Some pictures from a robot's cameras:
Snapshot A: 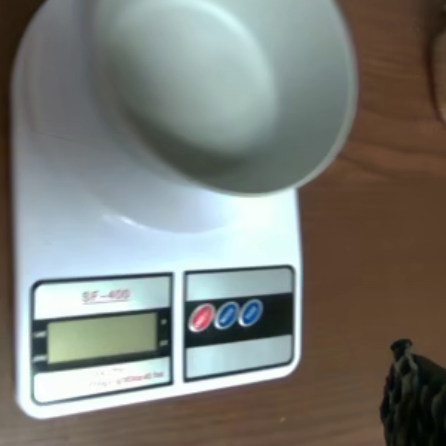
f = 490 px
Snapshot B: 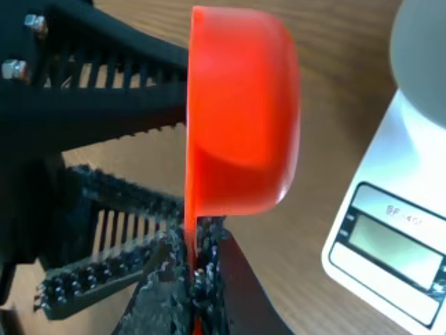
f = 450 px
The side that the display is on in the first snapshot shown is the left.
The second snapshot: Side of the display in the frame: right.
